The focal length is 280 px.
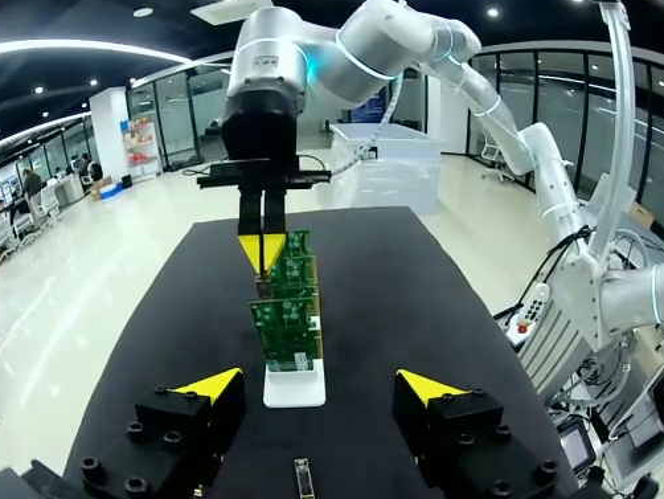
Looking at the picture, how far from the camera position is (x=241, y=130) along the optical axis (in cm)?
21.9

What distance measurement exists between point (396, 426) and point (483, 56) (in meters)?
6.08

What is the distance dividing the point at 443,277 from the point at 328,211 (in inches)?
17.32

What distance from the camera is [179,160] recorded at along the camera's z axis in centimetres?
505.9

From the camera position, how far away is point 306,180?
0.28 metres

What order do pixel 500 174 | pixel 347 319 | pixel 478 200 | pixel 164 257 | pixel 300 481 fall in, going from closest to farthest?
pixel 300 481 → pixel 347 319 → pixel 164 257 → pixel 478 200 → pixel 500 174

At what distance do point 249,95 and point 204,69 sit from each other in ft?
20.21

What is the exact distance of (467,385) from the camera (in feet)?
1.05

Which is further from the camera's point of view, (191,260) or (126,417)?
(191,260)

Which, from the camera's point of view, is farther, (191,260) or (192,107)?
(192,107)

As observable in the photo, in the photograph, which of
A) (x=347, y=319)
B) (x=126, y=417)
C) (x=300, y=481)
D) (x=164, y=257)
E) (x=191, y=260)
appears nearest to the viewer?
(x=300, y=481)

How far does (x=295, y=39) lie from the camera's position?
0.28 metres

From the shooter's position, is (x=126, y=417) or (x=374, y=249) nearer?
(x=126, y=417)

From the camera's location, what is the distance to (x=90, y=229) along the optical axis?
307.2cm

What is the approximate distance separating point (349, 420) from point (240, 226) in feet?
0.84

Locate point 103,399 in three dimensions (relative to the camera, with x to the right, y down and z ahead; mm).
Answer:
(-359, 225, 277)

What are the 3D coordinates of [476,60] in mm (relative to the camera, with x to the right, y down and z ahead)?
(2860, -3820, 4031)

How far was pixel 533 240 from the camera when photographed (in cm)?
229.2

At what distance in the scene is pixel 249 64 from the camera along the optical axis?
251mm

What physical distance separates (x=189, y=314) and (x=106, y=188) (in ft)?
20.34

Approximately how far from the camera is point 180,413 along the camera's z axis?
0.06 meters

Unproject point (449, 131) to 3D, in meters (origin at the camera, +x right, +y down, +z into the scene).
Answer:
(2.314, -2.373, 4.849)

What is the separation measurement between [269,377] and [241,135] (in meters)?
0.30
